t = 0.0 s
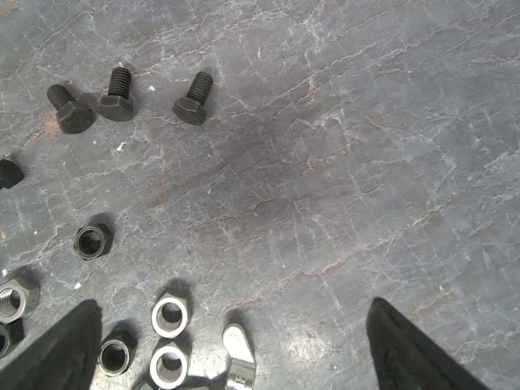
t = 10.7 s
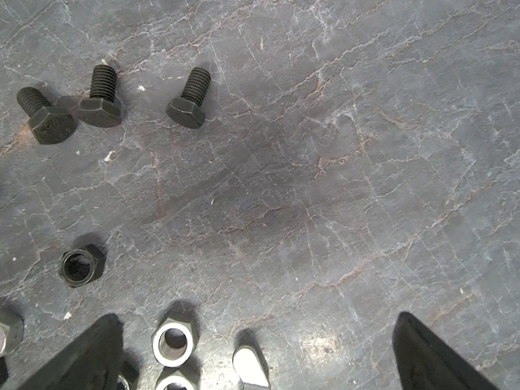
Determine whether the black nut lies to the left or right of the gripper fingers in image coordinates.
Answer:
left
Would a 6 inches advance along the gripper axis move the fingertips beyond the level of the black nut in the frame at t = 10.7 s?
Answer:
yep
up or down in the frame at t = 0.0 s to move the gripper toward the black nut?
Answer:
down
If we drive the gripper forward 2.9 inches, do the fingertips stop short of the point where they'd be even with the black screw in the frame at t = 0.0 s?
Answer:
yep
